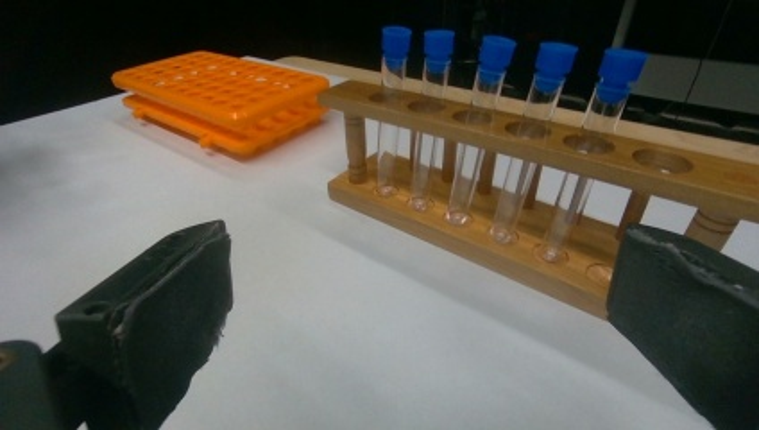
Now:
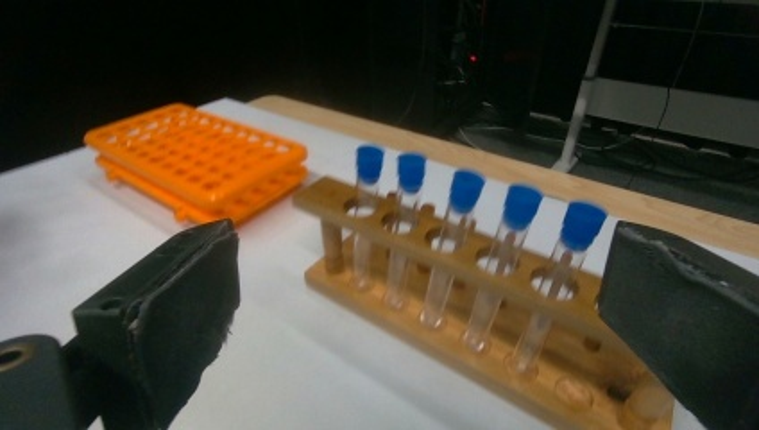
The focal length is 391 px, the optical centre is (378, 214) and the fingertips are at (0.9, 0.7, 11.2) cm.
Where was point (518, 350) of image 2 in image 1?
[546, 241]
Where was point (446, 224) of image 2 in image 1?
[473, 108]
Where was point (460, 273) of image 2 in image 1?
[491, 141]
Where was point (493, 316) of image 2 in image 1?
[517, 215]
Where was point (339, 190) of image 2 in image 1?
[364, 88]
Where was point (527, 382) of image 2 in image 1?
[557, 267]
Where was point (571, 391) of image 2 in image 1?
[604, 275]
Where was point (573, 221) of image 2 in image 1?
[612, 59]
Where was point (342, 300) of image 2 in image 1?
[366, 207]
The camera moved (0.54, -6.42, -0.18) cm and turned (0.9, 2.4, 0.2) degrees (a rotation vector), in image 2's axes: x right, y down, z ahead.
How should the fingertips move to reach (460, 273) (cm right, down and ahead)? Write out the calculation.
In image 1: (491, 141)
Lens distortion: small
Without the rotation = (491, 141) rotated by (-0.9, -2.4, -0.2) degrees = (473, 148)
Shift in y = 148 − 273 = -125 px
Pixels from centre = 148 − 214 = -66 px
Depth = (focal length × move down − pixels from centre × move ahead) ÷ shift = (391 × (-6.42) − (-66) × (-0.18)) ÷ (-125) = (-2510.22 − 11.88) ÷ (-125) = -2522.1 ÷ (-125) = 20.2 cm
Right of the camera = (x − centre x) × depth ÷ focal length = (460 − 378) × 20.2 ÷ 391 = 4.2 cm
Down from the camera = (y − centre y) × depth ÷ focal length = (273 − 214) × 20.2 ÷ 391 = 3.0 cm
Offset = (right, down, depth) − fingertips = (4.2, 3.0, 20.2) − (0.9, 0.7, 11.2) = (3.3, 2.3, 9.0) cm
Between the fingers? no
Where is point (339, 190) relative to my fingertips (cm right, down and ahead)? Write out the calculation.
In image 1: (364, 88)
Lens distortion: small
Without the rotation = (364, 88) rotated by (-0.9, -2.4, -0.2) degrees = (347, 95)
Shift in y = 95 − 190 = -95 px
Pixels from centre = 95 − 214 = -119 px
Depth = (focal length × move down − pixels from centre × move ahead) ÷ shift = (391 × (-6.42) − (-119) × (-0.18)) ÷ (-95) = (-2510.22 − 21.42) ÷ (-95) = -2531.64 ÷ (-95) = 26.6 cm
Right of the camera = (x − centre x) × depth ÷ focal length = (339 − 378) × 26.6 ÷ 391 = -2.7 cm
Down from the camera = (y − centre y) × depth ÷ focal length = (190 − 214) × 26.6 ÷ 391 = -1.6 cm
Offset = (right, down, depth) − fingertips = (-2.7, -1.6, 26.6) − (0.9, 0.7, 11.2) = (-3.6, -2.3, 15.4) cm
Between the fingers? no
